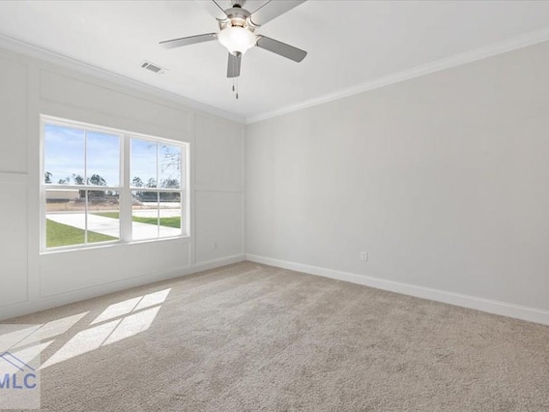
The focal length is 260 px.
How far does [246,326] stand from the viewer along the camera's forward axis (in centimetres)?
244

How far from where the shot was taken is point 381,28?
243cm

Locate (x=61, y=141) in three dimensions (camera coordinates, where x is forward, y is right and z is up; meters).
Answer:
(2.93, -2.51, 0.76)

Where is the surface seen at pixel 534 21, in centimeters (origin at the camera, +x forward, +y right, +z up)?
(243, 230, 164)

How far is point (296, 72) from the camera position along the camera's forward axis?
3.22 metres

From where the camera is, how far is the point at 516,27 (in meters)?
2.50

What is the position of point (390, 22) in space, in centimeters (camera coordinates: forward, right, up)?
(236, 103, 163)

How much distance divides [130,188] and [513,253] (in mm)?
4549

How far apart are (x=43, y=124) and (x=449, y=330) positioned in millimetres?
4668

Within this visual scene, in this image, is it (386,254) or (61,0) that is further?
(386,254)

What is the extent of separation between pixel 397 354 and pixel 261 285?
75.6 inches

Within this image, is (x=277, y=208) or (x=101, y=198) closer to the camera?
(x=101, y=198)

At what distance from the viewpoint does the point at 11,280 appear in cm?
248

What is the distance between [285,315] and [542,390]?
6.09 feet

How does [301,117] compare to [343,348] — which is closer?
[343,348]

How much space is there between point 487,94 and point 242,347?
3.52 metres

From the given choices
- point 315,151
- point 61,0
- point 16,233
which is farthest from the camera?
point 315,151

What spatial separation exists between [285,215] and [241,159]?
144cm

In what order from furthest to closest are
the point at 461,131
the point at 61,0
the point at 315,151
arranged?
the point at 315,151 > the point at 461,131 > the point at 61,0

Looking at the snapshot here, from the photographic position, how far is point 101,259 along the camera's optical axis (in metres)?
3.14

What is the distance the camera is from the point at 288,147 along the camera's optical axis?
14.7 feet

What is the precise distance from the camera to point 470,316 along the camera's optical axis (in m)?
2.74

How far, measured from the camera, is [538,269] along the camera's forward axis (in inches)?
104
